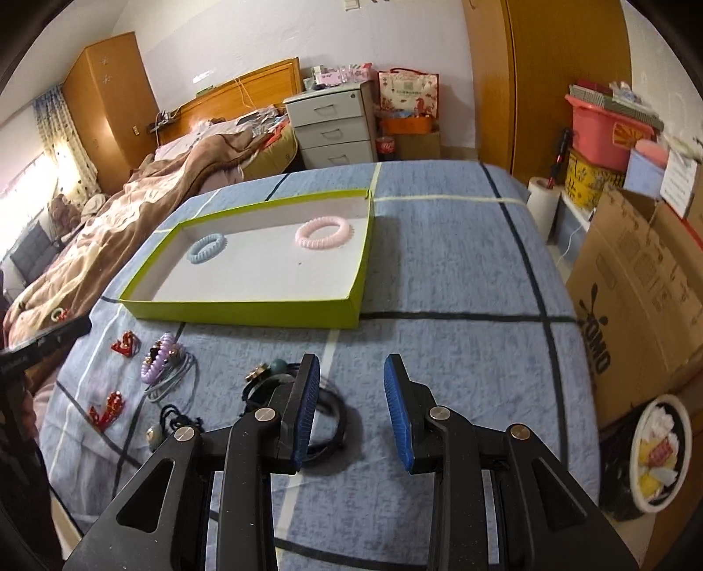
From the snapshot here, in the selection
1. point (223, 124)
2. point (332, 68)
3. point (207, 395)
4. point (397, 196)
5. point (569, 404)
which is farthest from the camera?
point (223, 124)

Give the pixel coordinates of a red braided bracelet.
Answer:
[124,343]

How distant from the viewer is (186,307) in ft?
0.658

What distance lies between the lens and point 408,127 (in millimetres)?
1284

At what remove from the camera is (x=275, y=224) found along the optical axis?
30.3 cm

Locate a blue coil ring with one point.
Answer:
[207,247]

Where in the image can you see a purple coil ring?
(156, 363)

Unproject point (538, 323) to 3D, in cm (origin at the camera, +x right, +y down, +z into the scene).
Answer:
(13.4, 2.0, 15.7)

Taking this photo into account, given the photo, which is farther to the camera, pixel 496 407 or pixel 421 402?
pixel 496 407

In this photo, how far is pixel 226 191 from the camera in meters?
0.437

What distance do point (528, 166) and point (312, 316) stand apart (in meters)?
1.032

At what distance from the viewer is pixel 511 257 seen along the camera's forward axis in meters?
0.204

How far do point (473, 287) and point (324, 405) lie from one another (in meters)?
0.137

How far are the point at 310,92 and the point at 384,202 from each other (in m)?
1.252

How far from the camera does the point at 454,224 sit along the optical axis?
0.247m

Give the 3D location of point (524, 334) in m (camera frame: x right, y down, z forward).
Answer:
(0.120, 0.026, 0.156)

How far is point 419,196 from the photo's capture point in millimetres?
291

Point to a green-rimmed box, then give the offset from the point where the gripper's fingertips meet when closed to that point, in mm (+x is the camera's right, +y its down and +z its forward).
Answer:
(245,312), offset (-79, -23, 62)

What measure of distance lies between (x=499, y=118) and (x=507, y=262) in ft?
3.271

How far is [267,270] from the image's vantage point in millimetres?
251

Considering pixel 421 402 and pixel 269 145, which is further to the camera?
pixel 269 145

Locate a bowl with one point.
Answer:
(658, 452)

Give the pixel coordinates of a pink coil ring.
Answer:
(325, 235)
